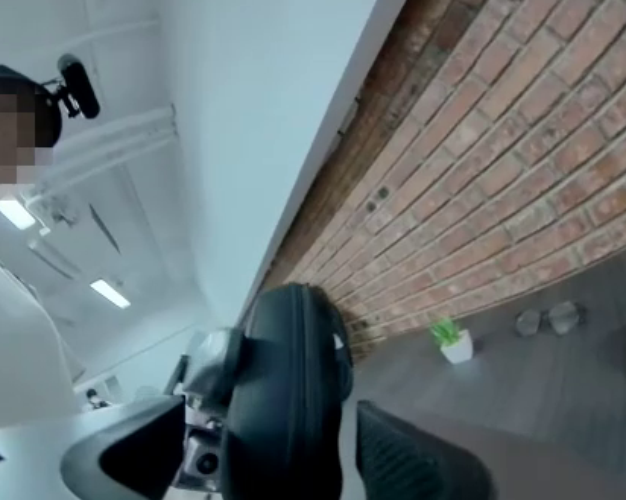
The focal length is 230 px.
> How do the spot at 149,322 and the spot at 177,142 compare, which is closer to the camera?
The spot at 177,142.
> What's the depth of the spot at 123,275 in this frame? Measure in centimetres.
295.9 cm.
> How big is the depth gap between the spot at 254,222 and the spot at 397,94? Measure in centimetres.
60.7 cm.
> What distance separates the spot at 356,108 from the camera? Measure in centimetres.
66.2 cm.
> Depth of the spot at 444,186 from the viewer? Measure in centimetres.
57.0 cm.
